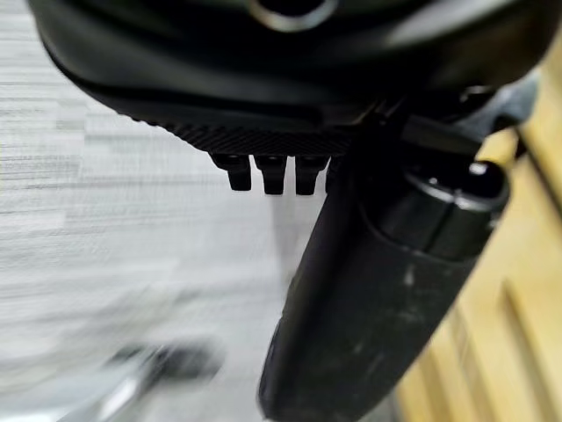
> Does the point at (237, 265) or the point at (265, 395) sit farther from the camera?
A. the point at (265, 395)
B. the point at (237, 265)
B
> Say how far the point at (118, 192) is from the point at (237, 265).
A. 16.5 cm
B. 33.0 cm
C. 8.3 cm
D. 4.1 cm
B
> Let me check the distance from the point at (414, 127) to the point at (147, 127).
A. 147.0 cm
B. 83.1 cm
B
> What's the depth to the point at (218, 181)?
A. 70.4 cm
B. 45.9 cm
A
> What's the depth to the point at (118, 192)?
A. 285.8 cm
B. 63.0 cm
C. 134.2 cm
B
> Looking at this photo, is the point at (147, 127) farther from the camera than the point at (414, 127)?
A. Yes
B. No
A
